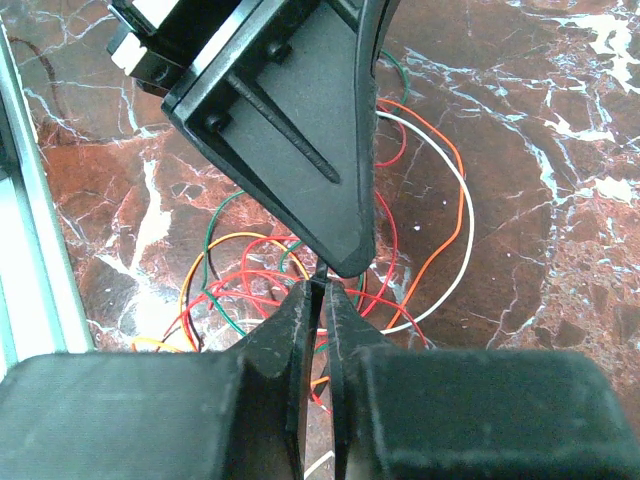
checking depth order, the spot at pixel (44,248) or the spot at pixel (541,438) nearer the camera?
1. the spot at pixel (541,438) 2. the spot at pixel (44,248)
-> 1
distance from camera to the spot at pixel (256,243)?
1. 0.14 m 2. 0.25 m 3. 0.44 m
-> 2
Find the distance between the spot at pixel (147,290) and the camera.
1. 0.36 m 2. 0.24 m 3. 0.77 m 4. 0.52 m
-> 2
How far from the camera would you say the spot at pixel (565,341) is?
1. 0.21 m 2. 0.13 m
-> 1
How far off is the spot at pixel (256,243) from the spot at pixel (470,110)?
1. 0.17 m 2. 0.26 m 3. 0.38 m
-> 1
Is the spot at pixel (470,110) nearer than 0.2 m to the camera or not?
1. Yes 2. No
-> 2
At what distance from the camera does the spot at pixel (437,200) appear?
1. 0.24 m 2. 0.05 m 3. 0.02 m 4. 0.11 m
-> 1
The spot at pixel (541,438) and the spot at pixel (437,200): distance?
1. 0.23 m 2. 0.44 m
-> 1
